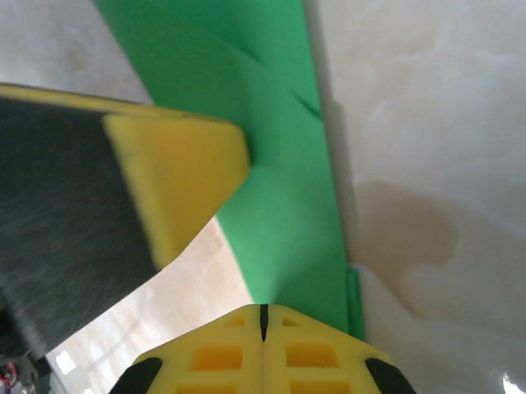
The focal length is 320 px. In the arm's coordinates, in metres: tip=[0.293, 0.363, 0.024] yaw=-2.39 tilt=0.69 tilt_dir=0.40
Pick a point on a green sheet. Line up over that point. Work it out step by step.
Green sheet: pixel (280, 222)
Where the gripper would land: (283, 308)
Offset right in the picture ≈ -0.001 m
Offset up in the picture ≈ 0.028 m
Picture right, in the arm's axes = (cos(yaw), sin(yaw)) = (cos(-2.39), sin(-2.39)) = (-0.731, -0.683)
Picture up, in the arm's axes = (-sin(yaw), cos(yaw)) = (0.683, -0.731)
Move = offset right × picture right + offset up × picture up = -0.001 × (-0.731, -0.683) + 0.028 × (0.683, -0.731) = (0.020, -0.020) m
Target = tip + move = (0.293, 0.363) + (0.020, -0.020) = (0.313, 0.343) m
Length of the move = √(0.020² + (-0.020)²) = 0.028 m
Already lined up (within 0.02 m)? 0.028 ≥ 0.02, so no
